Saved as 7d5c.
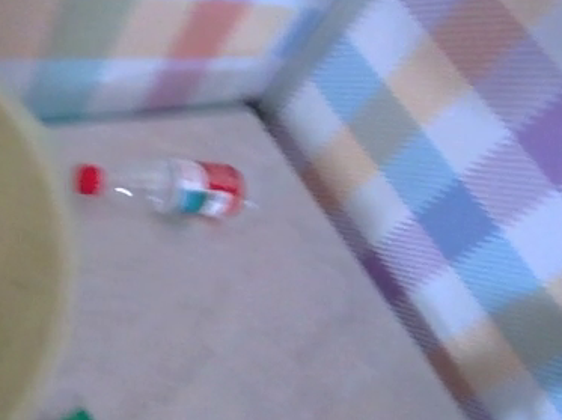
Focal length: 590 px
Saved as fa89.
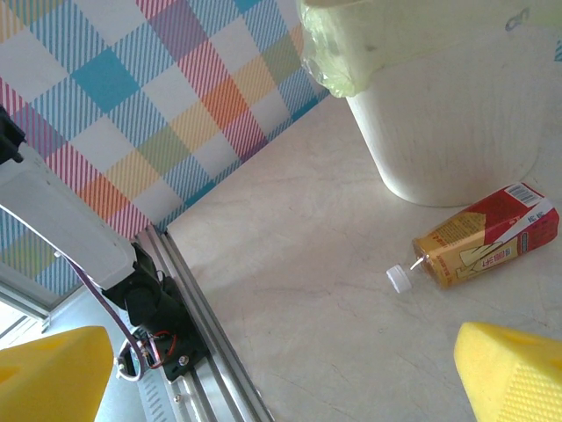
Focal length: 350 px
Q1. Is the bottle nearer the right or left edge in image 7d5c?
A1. left

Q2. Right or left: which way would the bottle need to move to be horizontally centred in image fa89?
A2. left

